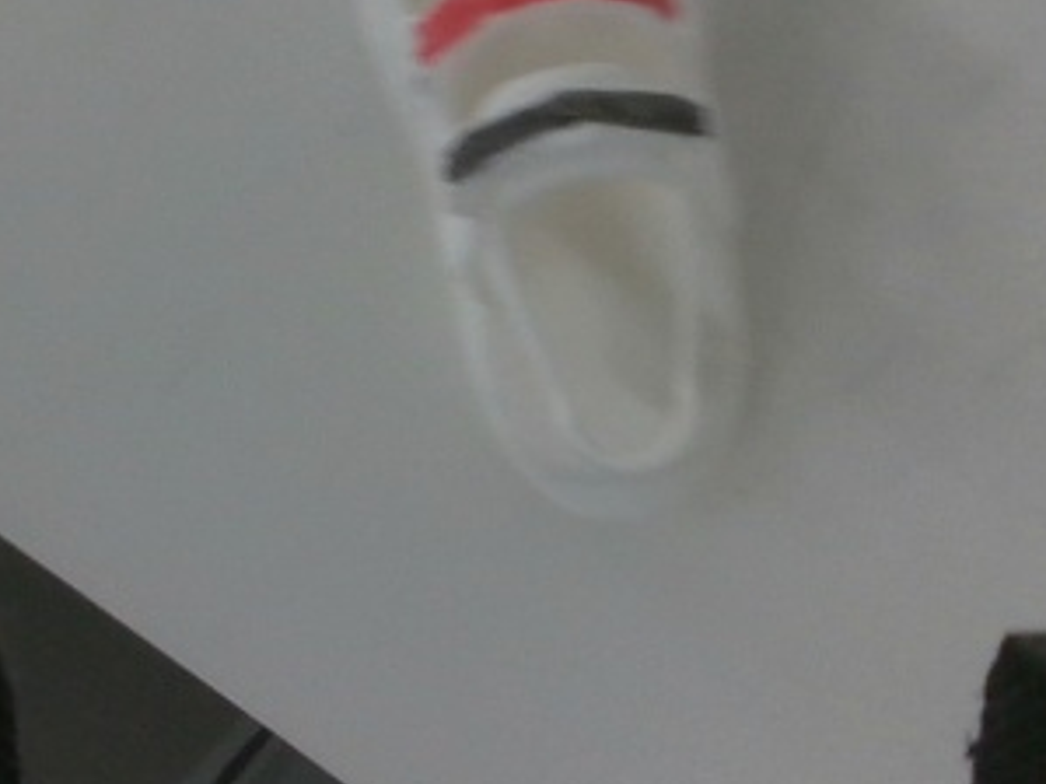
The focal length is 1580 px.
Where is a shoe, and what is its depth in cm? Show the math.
Pixel: (561, 110)
Endpoints: (414, 141), (711, 96)
Apparent size = √((711 - 414)² + (141 - 96)²) = 300 px
Physical size ≈ 4.8 cm
Depth = focal length × physical size / apparent size = 1580 × 4.8 / 300 = 25.3 cm
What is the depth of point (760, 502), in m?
0.289
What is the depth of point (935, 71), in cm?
27.7
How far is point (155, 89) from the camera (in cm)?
28.0
